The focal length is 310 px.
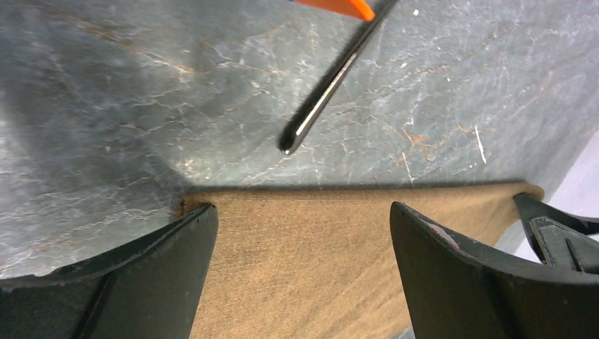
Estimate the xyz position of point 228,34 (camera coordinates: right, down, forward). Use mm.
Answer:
(-29, -52, 116)

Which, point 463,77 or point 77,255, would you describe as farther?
point 463,77

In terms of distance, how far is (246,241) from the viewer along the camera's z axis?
0.571 ft

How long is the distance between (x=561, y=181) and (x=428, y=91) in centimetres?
49.7

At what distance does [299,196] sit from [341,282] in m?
0.117

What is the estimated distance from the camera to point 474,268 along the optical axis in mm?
74

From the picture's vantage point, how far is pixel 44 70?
9.2 centimetres

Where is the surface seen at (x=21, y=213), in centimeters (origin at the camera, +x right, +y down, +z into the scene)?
(-10.1, 1.5, 10.8)

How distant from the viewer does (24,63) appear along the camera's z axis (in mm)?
89

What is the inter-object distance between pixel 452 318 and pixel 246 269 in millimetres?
127

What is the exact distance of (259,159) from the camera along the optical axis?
0.502 ft

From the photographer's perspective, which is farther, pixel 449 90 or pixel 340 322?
pixel 340 322

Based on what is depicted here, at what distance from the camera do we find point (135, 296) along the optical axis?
79 millimetres

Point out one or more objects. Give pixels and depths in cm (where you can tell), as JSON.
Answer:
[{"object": "orange block", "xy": [339, 7]}, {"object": "napkin", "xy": [304, 261], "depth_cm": 21.5}]

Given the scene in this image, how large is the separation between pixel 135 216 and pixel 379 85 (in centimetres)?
14.0

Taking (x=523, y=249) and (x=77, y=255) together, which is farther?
(x=523, y=249)

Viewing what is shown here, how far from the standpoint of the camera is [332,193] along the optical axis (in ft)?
0.647

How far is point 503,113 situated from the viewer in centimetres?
27.5
